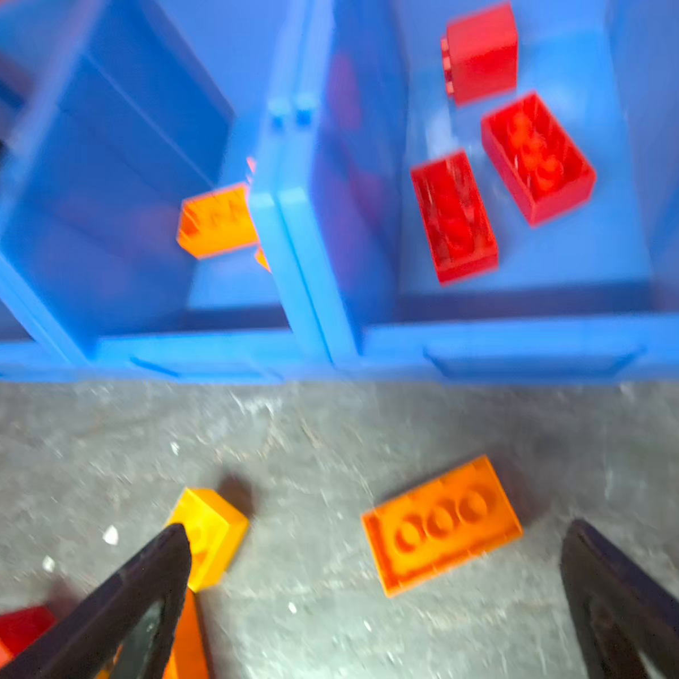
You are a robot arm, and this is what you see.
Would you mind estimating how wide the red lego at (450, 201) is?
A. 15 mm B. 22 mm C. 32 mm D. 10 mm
C
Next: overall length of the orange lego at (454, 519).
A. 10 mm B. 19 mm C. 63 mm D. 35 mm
C
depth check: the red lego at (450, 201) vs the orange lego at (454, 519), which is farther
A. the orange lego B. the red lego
B
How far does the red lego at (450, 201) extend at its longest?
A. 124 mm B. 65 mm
B
